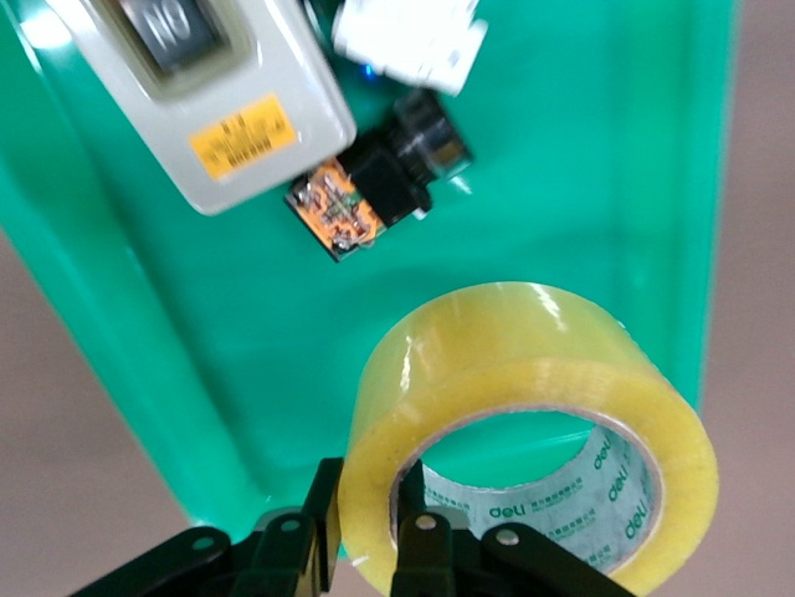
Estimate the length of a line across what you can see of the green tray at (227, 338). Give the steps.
Physical span ≈ 26.9 cm
Edges: (31, 268), (711, 268)
Span in the image = 711 - 31 = 680 px
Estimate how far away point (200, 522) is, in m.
0.244
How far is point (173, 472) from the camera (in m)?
0.229
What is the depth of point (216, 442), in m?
0.249
